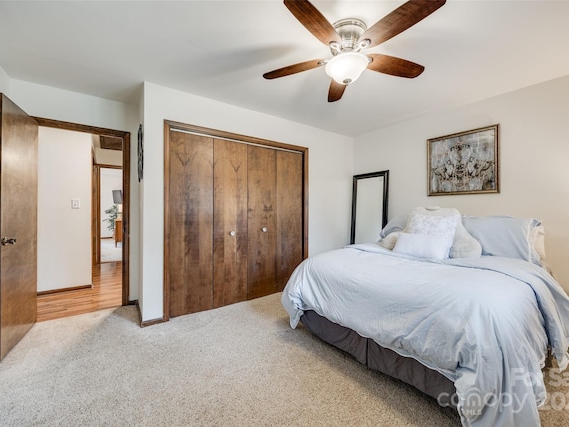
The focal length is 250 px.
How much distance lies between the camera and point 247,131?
10.4 feet

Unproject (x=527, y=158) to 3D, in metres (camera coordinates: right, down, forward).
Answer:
(2.42, -0.55, 2.44)

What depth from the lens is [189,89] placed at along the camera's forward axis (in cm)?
267

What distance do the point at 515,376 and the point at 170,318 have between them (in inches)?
107

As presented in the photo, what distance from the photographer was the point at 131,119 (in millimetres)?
3073

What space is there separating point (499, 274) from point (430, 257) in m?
0.56

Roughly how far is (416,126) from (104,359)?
4.10 meters

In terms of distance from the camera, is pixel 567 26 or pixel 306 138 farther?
pixel 306 138

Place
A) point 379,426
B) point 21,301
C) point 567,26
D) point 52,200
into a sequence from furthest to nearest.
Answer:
point 52,200
point 21,301
point 567,26
point 379,426

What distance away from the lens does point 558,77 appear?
2.23 m

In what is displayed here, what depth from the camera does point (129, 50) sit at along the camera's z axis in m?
2.03

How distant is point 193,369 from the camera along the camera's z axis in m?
1.83

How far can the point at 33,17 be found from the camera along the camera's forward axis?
5.58 ft

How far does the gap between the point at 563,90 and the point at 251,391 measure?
3.59 meters

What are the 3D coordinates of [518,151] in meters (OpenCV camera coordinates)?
(2.38, -0.63, 2.49)

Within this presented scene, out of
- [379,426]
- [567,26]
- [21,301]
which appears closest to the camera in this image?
[379,426]

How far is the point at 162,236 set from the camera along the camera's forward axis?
8.55 ft

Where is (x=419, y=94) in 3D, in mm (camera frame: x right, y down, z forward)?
(1441, -1267, 2654)

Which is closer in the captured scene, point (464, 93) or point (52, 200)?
point (464, 93)

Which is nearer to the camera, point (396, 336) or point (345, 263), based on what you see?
point (396, 336)

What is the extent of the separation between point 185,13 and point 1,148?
66.1 inches

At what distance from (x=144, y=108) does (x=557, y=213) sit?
13.2 feet

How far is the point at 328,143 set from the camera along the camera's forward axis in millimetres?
3968
